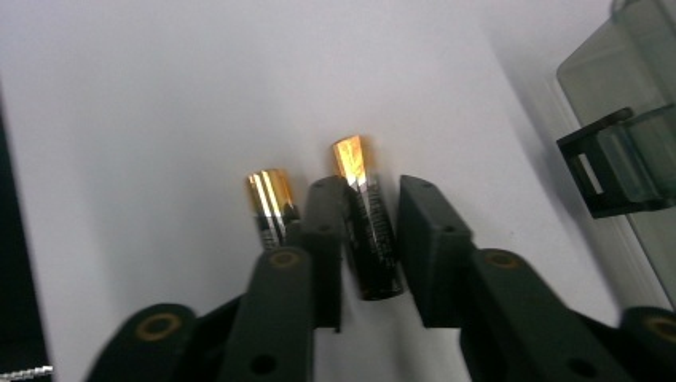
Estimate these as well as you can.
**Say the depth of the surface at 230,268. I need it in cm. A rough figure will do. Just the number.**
11

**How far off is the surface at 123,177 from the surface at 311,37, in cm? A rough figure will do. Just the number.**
8

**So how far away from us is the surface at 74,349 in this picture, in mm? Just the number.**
112

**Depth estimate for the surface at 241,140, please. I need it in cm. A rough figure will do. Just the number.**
12

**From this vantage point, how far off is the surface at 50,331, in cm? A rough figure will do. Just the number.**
11

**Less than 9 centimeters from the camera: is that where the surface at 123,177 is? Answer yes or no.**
No

